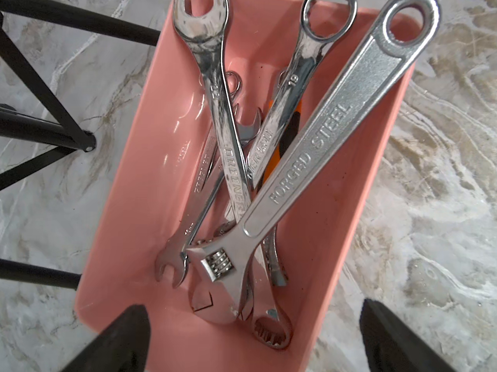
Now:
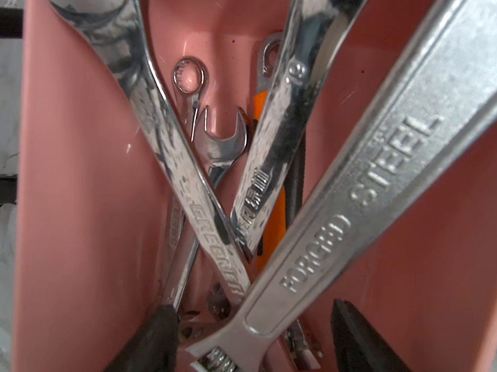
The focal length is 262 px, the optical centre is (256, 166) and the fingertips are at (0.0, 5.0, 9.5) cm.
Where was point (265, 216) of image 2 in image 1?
[268, 164]
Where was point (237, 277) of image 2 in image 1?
[243, 199]
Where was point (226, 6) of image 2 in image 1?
[261, 46]
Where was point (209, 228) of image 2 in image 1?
[233, 164]
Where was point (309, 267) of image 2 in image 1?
[286, 185]
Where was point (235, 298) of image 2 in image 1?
[239, 216]
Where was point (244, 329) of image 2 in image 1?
[242, 232]
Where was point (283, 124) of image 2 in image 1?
[285, 107]
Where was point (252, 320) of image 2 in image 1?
[248, 226]
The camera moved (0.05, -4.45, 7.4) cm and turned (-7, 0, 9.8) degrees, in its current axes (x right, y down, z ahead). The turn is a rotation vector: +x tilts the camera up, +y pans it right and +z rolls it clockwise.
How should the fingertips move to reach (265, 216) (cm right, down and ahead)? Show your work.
Same point in image 1: (268, 164)
Lens distortion: small
Corrected for the turn = (268, 164) rotated by (7, 0, -9.8) degrees = (265, 130)
Parallax in y = 130 − 216 = -86 px
Pixels from centre = 130 − 166 = -36 px
Depth = (focal length × move down − pixels from centre × move ahead) ÷ parallax = (262 × (-4.45) − (-36) × 7.4) ÷ (-86) = (-1165.9 − (-266.4)) ÷ (-86) = -899.5 ÷ (-86) = 10.5 cm
Right of the camera = (x − centre x) × depth ÷ focal length = (265 − 256) × 10.5 ÷ 262 = 0.4 cm
Down from the camera = (y − centre y) × depth ÷ focal length = (216 − 166) × 10.5 ÷ 262 = 2.0 cm
From the fingertips = (right, down, depth) − fingertips = (0.4, 2.0, 10.5) − (0.0, 5.0, 9.5) = (0.4, -3.0, 1.0) cm
Would the fingertips close on that exact spot? no
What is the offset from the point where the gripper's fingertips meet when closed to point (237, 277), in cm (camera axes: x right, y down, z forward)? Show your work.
Same point in image 1: (243, 199)
Lens distortion: small
Corrected for the turn = (243, 199) rotated by (7, 0, -9.8) degrees = (246, 169)
Parallax in y = 169 − 277 = -108 px
Pixels from centre = 169 − 166 = 3 px
Depth = (focal length × move down − pixels from centre × move ahead) ÷ parallax = (262 × (-4.45) − 3 × 7.4) ÷ (-108) = (-1165.9 − 22.2) ÷ (-108) = -1188.1 ÷ (-108) = 11.0 cm
Right of the camera ≈ -0.8 cm
Down from the camera ≈ 4.3 cm
From the fingertips = (right, down, depth) − fingertips = (-0.8, 4.3, 11.0) − (0.0, 5.0, 9.5) = (-0.8, -0.7, 1.5) cm
Would the fingertips close on that exact spot? no
